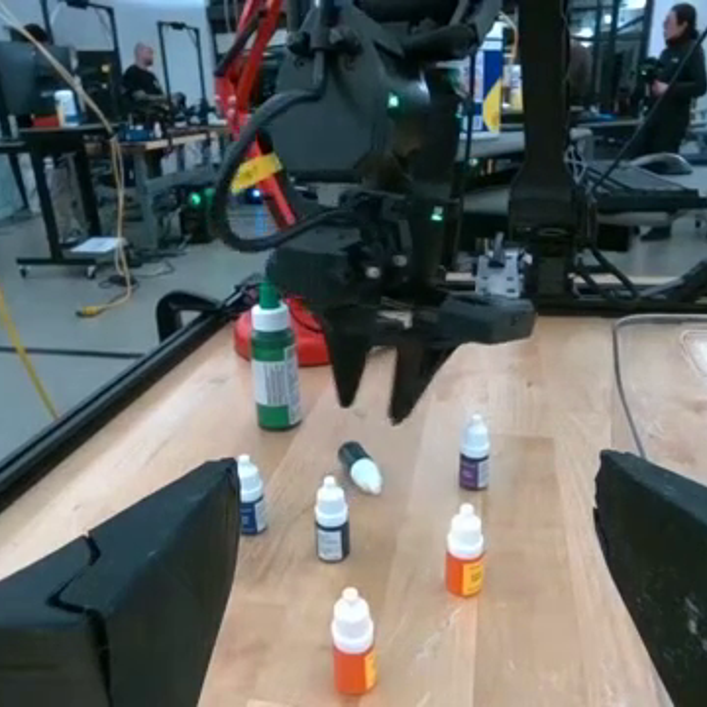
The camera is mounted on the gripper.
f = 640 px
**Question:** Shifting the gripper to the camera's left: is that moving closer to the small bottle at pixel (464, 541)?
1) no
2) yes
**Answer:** 1) no

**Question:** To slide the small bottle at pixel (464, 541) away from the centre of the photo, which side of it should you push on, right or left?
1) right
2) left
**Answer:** 2) left

